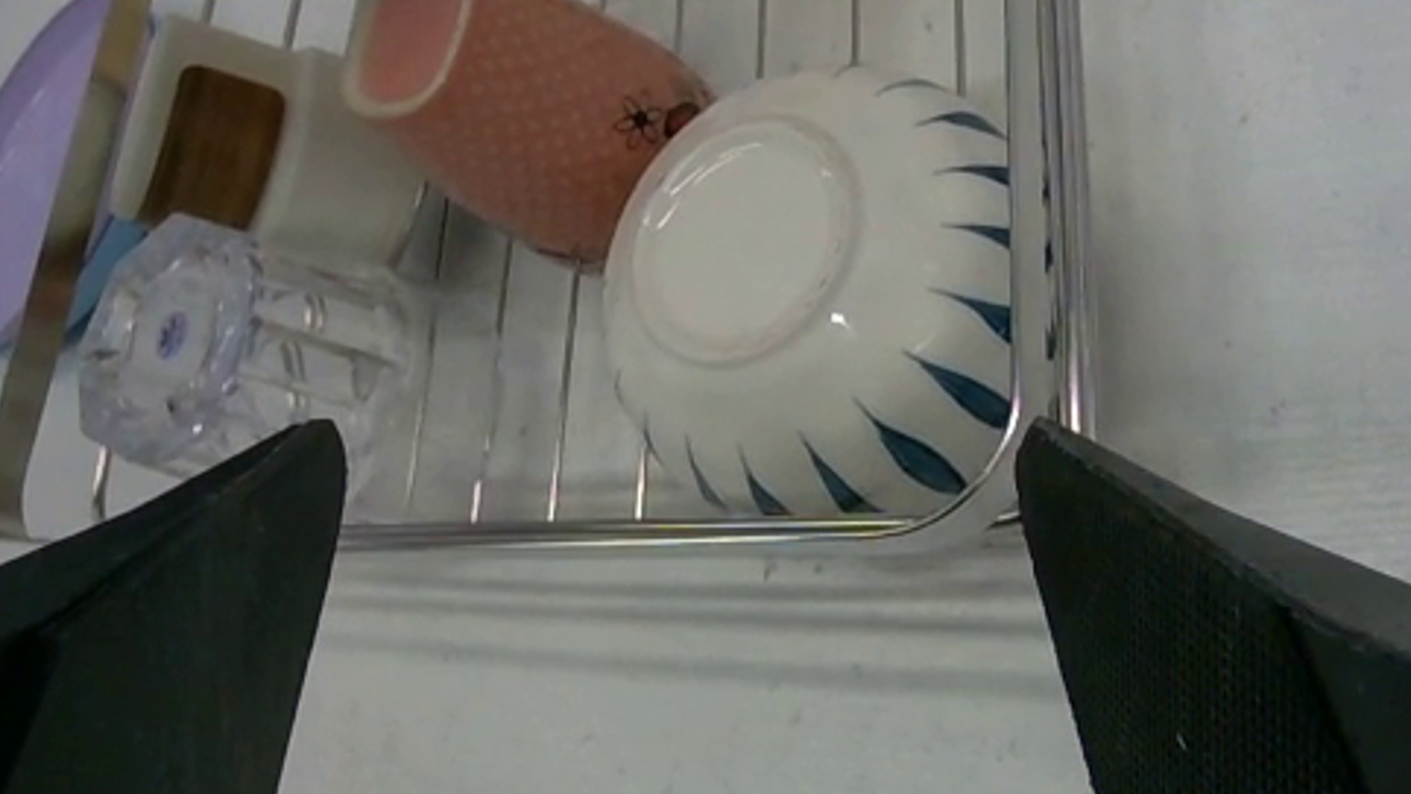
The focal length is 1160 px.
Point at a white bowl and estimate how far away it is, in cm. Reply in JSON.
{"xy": [812, 244], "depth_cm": 22.9}
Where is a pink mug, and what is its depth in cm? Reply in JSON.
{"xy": [531, 104], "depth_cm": 27.0}
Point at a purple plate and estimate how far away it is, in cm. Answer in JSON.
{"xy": [4, 186], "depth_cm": 63.4}
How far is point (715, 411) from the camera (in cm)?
23.7
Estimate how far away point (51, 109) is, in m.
0.64
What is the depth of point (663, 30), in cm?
38.8
